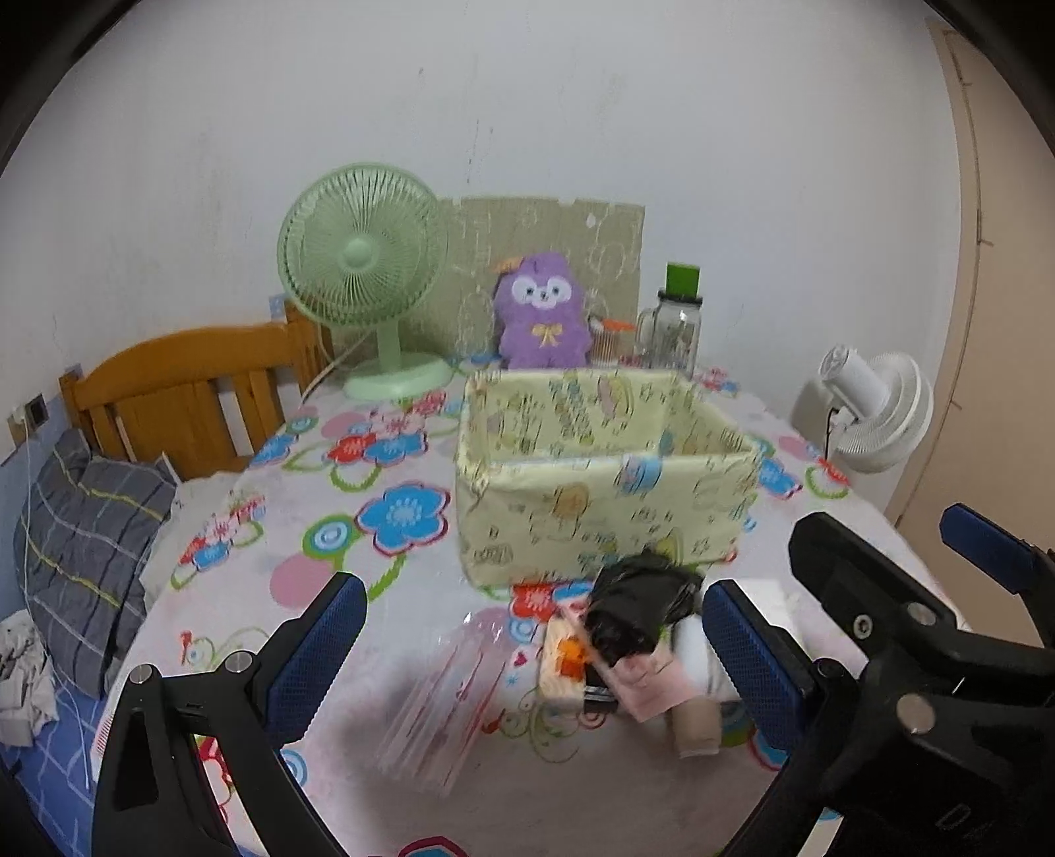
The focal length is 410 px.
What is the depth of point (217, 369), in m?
0.613
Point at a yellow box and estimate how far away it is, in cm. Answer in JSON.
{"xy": [580, 468], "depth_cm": 21.7}
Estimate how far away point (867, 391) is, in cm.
59.9
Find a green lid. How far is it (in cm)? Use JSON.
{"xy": [683, 278], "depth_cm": 53.4}
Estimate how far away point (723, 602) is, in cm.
8.8
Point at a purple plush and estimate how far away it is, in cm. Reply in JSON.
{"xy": [540, 308], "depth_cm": 56.6}
